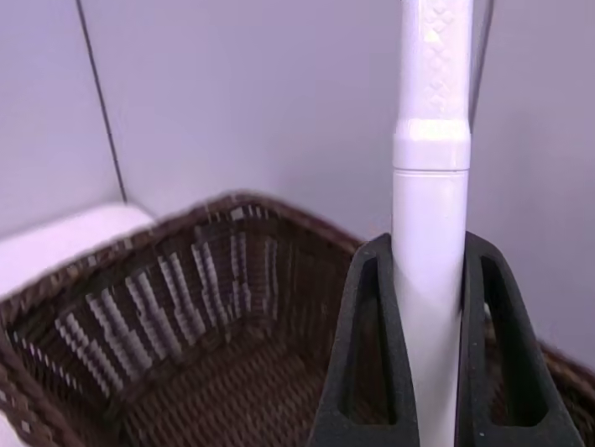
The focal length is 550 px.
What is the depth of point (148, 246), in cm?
33.9
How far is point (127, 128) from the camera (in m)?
0.512
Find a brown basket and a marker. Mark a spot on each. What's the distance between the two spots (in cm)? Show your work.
Brown basket: pixel (110, 367), depth: about 34.0 cm
Marker: pixel (430, 181), depth: about 10.2 cm
Gap in the image plane: about 19.1 cm
Depth gap = 34.0 - 10.2 = 23.8 cm
Total distance = sqrt(gap in the image plane^2 + depth gap^2) = sqrt(19.1^2 + 23.8^2) = 30.5 cm
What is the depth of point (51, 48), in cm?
47.0
